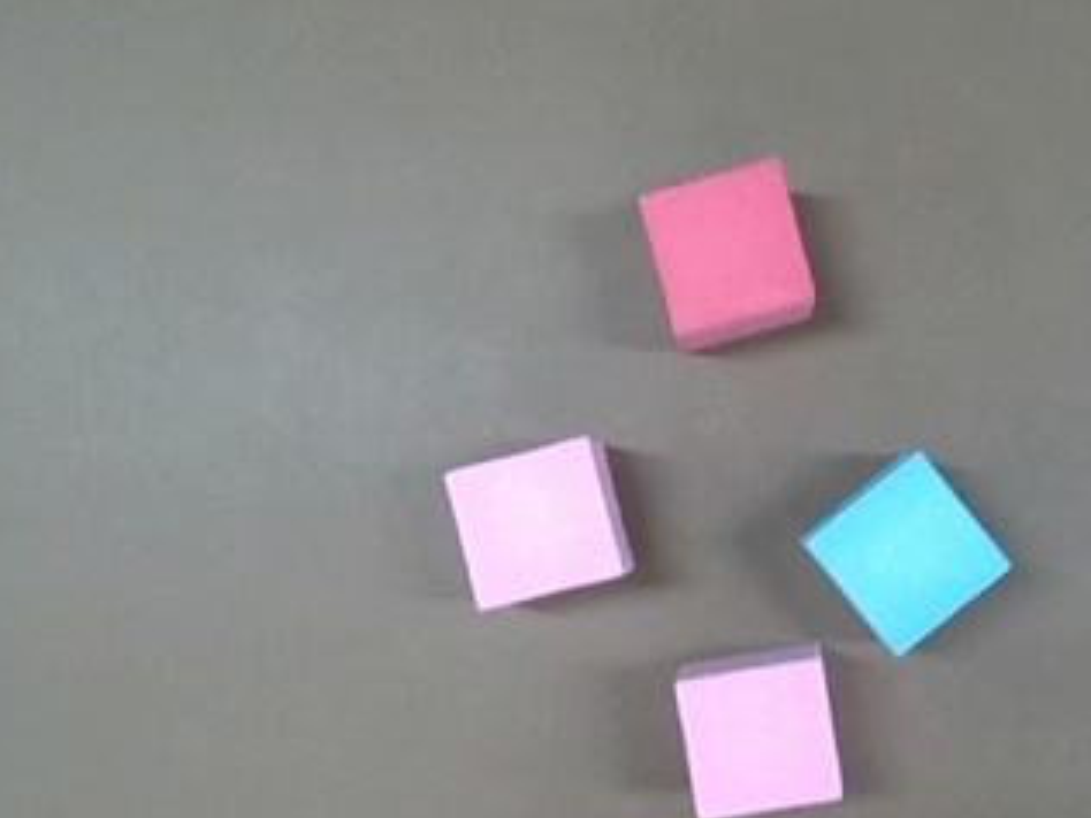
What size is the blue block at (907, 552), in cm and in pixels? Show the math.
Real size ~ 6.2 cm
Edge pixels: (860, 494), (955, 612)
Size in the image = sqrt((955 - 860)**2 + (612 - 494)**2) = 151 px
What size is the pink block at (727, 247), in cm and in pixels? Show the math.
Real size ~ 6.6 cm
Edge pixels: (709, 177), (750, 334)
Size in the image = sqrt((750 - 709)**2 + (334 - 177)**2) = 162 px
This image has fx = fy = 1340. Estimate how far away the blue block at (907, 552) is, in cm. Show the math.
Depth = focal length * real size / size in the image = 1340 * 6.2 / 151 = 55.0 cm
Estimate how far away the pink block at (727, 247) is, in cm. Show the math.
Depth = focal length * real size / size in the image = 1340 * 6.6 / 162 = 54.6 cm
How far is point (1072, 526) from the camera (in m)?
0.60
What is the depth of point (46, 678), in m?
0.65
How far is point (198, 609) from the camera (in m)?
0.64
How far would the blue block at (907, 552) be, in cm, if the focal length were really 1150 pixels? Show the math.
Depth = focal length * real size / size in the image = 1150 * 6.2 / 151 = 47.2 cm
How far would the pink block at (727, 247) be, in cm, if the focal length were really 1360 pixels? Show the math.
Depth = focal length * real size / size in the image = 1360 * 6.6 / 162 = 55.4 cm
